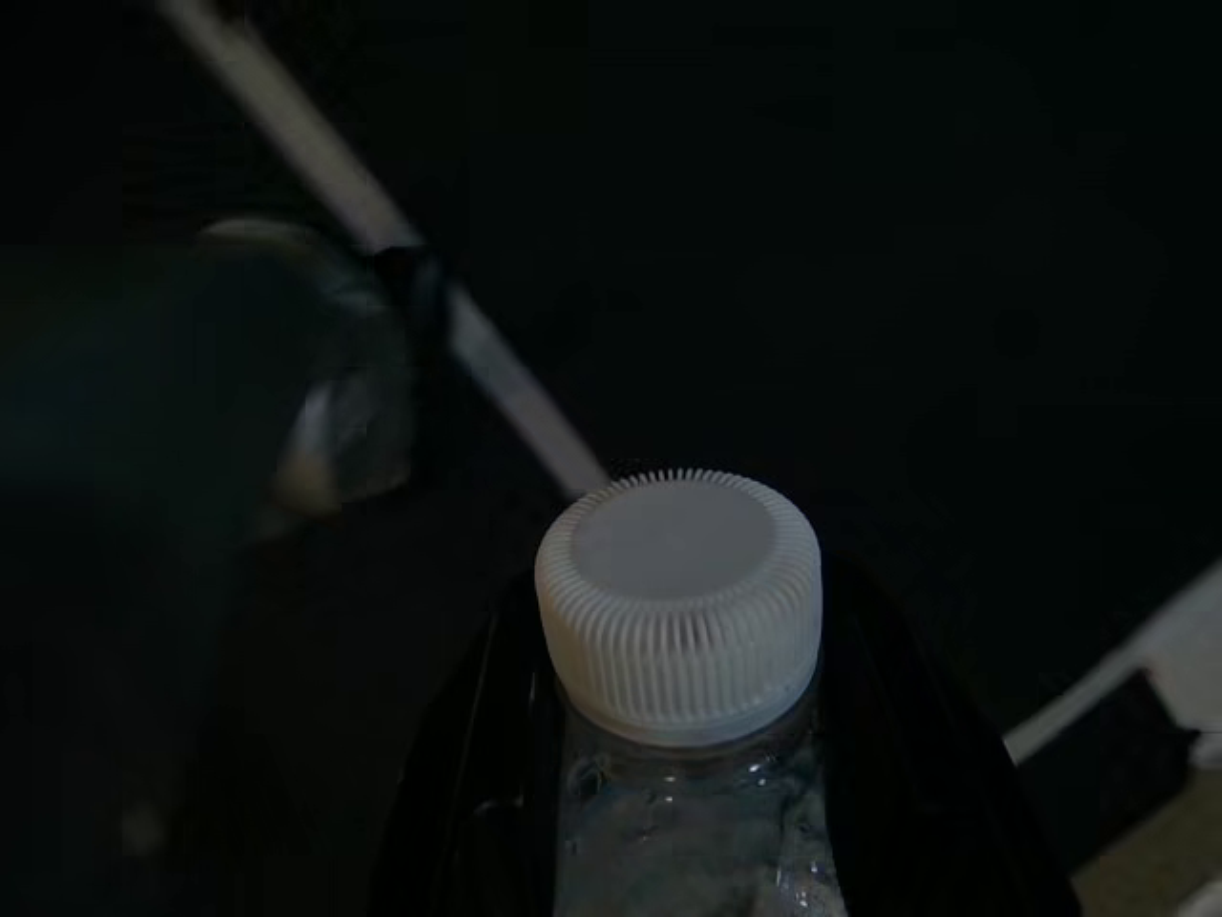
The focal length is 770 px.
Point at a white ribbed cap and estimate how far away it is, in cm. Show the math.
Pixel: (676, 577)
Edge pixels: (544, 628), (820, 589)
Apparent span = sqrt((820 - 544)**2 + (628 - 589)**2) = 279 px
Physical span ~ 2.7 cm
Depth = focal length * physical span / apparent span = 770 * 2.7 / 279 = 7.5 cm
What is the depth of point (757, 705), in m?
0.072
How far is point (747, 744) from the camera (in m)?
0.074
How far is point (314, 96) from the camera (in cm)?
52.9
